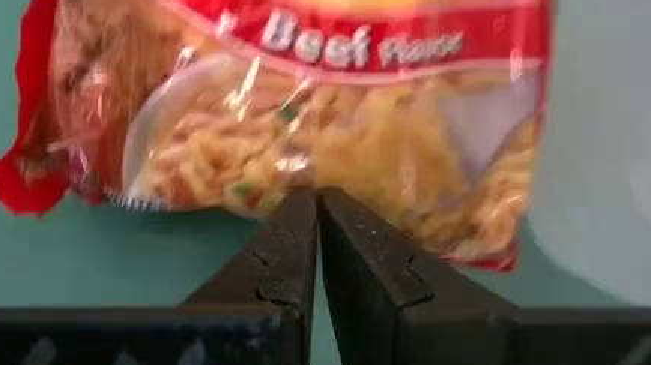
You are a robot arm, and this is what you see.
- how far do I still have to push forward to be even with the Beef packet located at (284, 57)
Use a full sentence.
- Ignoring sideways offset, the Beef packet located at (284, 57) is ahead of the fingertips along the approach axis by 0.6cm.
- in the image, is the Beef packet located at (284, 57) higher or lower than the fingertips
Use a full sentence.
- In the image, the Beef packet located at (284, 57) appears higher than the fingertips.
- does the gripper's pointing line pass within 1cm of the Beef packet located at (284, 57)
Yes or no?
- no
